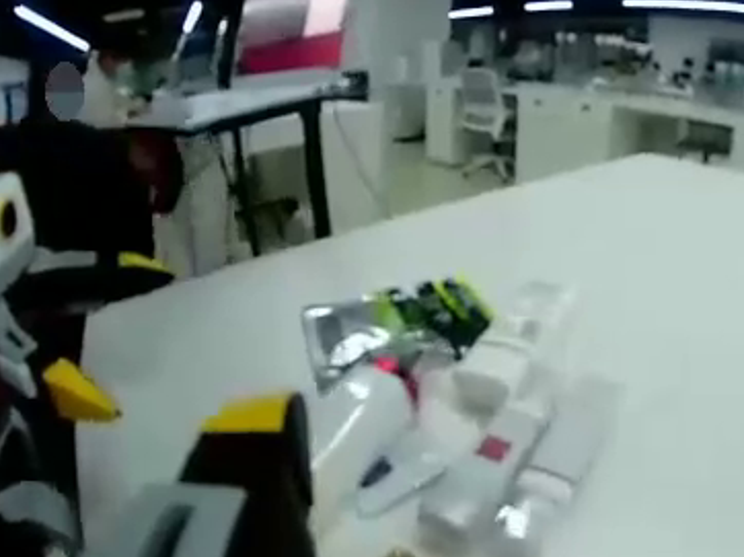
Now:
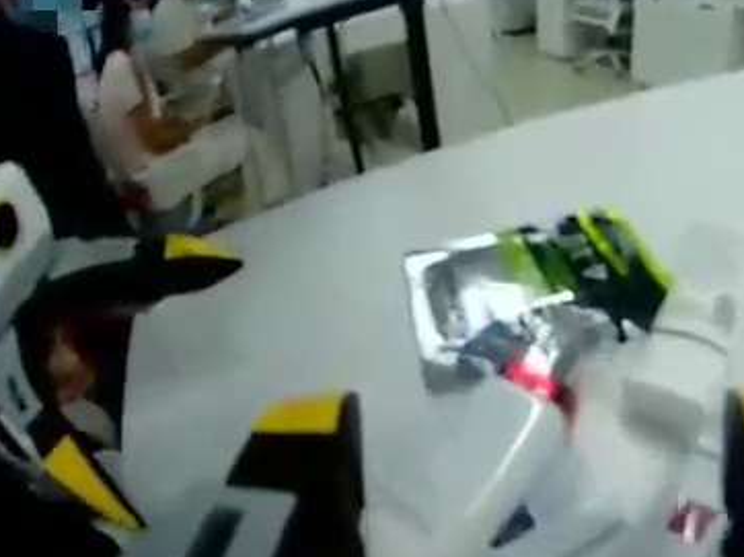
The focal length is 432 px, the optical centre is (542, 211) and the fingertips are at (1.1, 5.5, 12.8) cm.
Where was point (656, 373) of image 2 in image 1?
[473, 365]
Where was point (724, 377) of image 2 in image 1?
[528, 368]
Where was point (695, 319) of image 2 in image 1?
[507, 335]
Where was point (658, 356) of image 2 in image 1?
[477, 358]
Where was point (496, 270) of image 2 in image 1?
[370, 318]
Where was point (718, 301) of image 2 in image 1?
[525, 323]
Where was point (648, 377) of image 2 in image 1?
[467, 368]
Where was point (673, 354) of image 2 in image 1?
[489, 356]
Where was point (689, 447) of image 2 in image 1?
[495, 411]
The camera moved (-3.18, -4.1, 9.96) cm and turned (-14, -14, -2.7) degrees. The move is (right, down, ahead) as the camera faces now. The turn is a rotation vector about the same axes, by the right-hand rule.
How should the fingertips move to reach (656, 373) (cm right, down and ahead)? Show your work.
Match in image 1: (473, 365)
Lens distortion: significant, but it mostly cancels in the depth
Without the rotation = (473, 365) rotated by (14, 14, 2.7) degrees = (576, 251)
Disparity in y = 251 − 373 = -122 px
Pixels from centre = 251 − 211 = 40 px
Depth = (focal length × move down − pixels from centre × move ahead) / disparity = (432 × (-4.1) − 40 × 9.96) / (-122) = (-1771.2 − 398.4) / (-122) = -2169.6 / (-122) = 17.8 cm
Right of the camera ≈ 5.1 cm
Down from the camera ≈ 7.2 cm
From the fingertips = (right, down, depth) − fingertips = (5.1, 7.2, 17.8) − (1.1, 5.5, 12.8) = (4.0, 1.7, 5.0) cm
Between the fingers? no
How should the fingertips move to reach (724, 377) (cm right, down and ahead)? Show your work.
Match in image 1: (528, 368)
Lens distortion: too large to triangulate
Depth ≈ 17.3 cm
Right of the camera ≈ 8.2 cm
Down from the camera ≈ 7.5 cm
From the fingertips = (right, down, depth) − fingertips = (8.2, 7.5, 17.3) − (1.1, 5.5, 12.8) = (7.1, 2.0, 4.5) cm
Between the fingers? no
